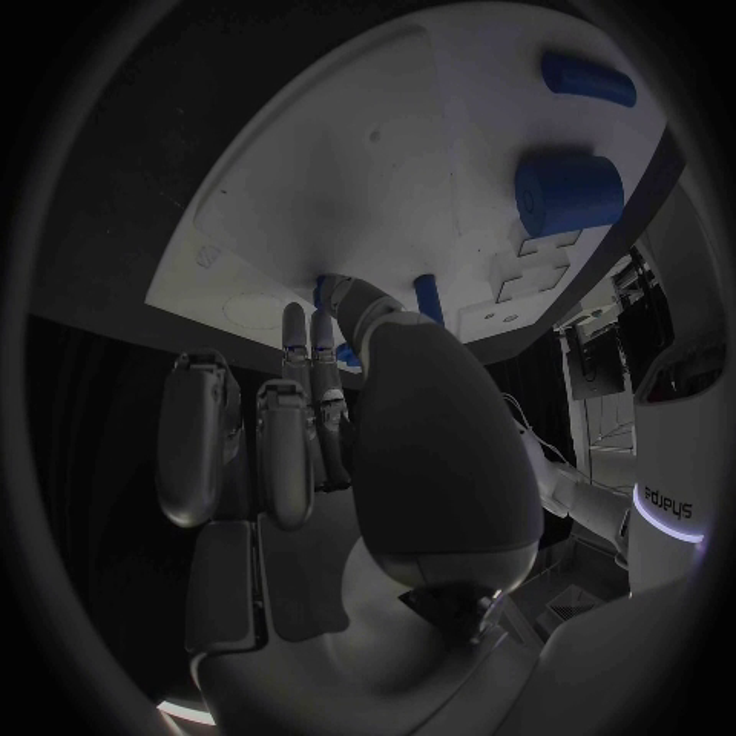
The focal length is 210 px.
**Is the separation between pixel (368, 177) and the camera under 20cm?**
Yes.

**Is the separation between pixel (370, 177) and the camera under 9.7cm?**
Yes.

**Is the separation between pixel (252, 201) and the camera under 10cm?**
Yes.

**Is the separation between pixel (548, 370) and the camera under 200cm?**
Yes.

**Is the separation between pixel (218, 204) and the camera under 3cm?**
No.

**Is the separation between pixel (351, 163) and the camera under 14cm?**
Yes.

